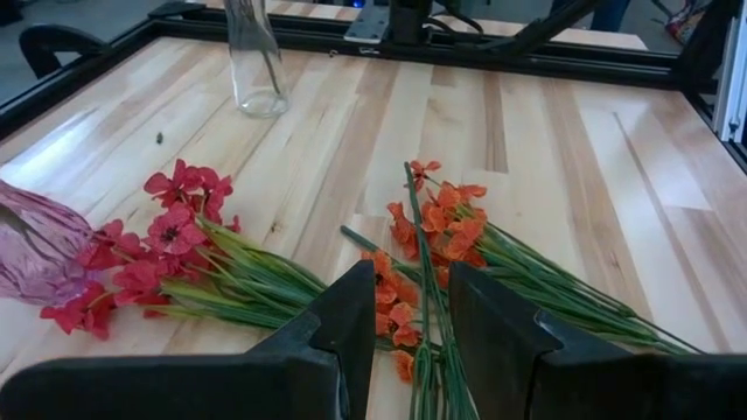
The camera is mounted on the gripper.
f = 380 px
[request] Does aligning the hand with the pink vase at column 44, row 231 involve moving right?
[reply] no
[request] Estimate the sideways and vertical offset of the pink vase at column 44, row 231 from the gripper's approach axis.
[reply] 205 millimeters to the left; 29 millimeters down
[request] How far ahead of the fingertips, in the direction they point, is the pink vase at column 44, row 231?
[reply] 105 millimeters
